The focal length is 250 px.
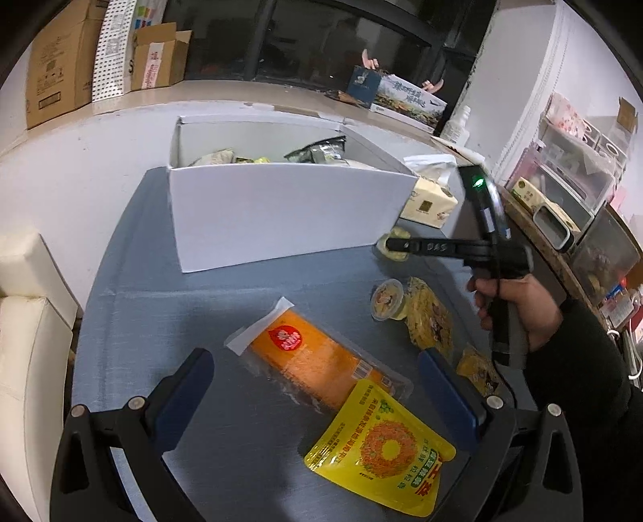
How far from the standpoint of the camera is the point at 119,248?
229 millimetres

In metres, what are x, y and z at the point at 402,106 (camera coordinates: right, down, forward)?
(0.293, -0.591, 0.664)

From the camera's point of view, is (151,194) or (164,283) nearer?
(164,283)

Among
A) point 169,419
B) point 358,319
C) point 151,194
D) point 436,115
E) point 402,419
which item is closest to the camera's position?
point 169,419

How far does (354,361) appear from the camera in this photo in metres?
0.21

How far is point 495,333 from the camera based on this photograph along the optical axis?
205 mm

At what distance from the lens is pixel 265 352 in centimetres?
19.2

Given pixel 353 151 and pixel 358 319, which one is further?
pixel 353 151

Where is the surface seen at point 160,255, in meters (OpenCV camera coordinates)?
(-0.179, -0.025, 0.240)

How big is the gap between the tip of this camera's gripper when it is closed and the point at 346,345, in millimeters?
108

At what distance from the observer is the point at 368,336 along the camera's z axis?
0.24 m

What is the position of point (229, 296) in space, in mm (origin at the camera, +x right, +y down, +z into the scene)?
(-87, 18, 233)

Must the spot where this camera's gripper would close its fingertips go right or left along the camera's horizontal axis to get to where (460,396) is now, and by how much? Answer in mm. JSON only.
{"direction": "right", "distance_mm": 51}

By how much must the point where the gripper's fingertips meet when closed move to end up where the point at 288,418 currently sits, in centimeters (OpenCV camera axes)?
(-2.2, 7.6, 4.1)

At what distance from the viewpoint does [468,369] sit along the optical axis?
0.735 ft

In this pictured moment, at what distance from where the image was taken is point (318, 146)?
35.5 centimetres

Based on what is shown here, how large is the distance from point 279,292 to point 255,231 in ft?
0.22

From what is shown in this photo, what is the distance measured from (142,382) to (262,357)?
10.8 cm

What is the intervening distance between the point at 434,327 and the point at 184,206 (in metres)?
0.27

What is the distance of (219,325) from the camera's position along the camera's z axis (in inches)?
8.23

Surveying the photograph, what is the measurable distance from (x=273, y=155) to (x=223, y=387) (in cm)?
36.0

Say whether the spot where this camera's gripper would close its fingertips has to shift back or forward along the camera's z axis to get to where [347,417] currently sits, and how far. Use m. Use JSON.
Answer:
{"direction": "forward", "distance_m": 0.031}

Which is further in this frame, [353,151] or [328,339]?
[353,151]

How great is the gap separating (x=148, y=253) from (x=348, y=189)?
237 millimetres

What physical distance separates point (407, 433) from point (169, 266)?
0.915 ft

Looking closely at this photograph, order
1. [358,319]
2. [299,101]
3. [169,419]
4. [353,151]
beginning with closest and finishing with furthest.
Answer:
[169,419] < [358,319] < [353,151] < [299,101]

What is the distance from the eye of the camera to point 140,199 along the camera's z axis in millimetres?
298
